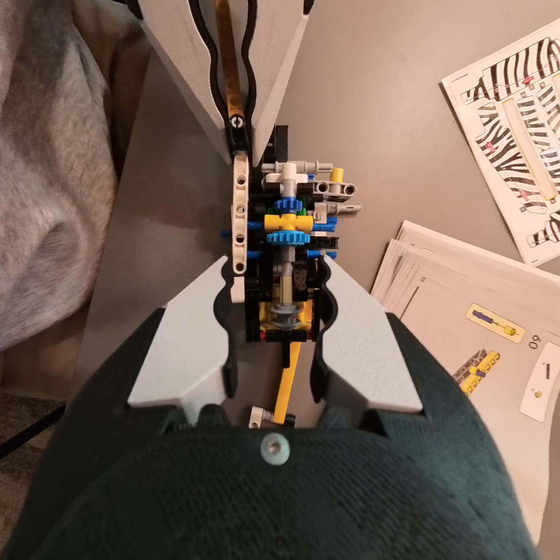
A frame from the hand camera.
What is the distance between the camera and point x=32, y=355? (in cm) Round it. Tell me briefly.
The distance between the lens and point x=32, y=355 is 22 cm.
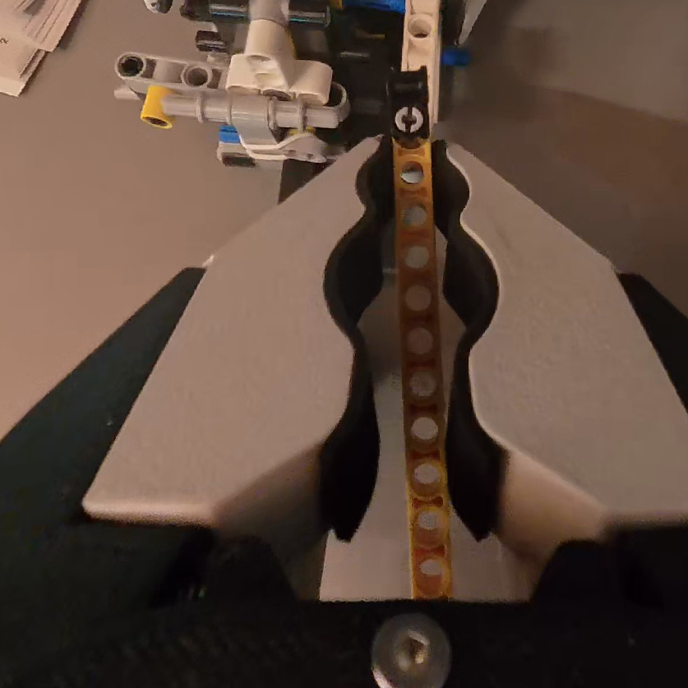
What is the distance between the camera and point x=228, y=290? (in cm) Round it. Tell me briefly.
The distance between the lens and point x=228, y=290 is 9 cm.
